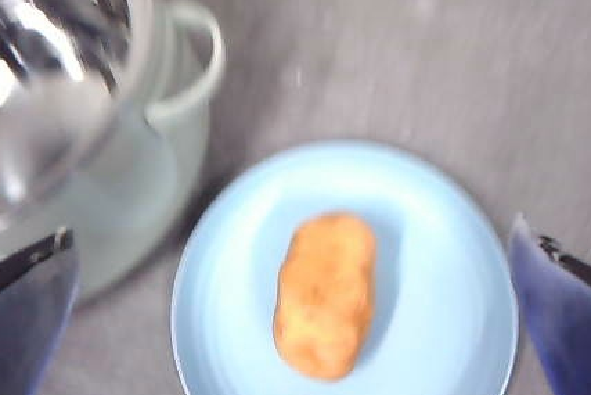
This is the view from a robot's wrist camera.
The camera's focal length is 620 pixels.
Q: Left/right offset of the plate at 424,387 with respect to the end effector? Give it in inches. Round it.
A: right by 3
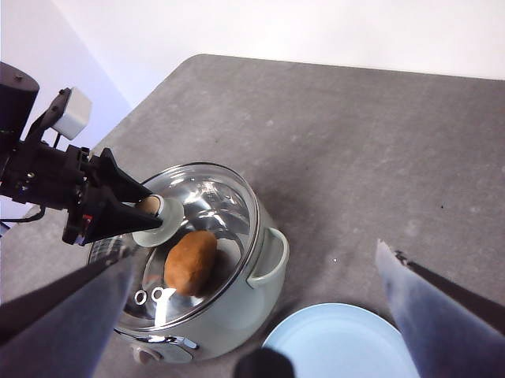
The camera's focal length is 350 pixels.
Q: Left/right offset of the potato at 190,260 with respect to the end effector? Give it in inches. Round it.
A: left by 4
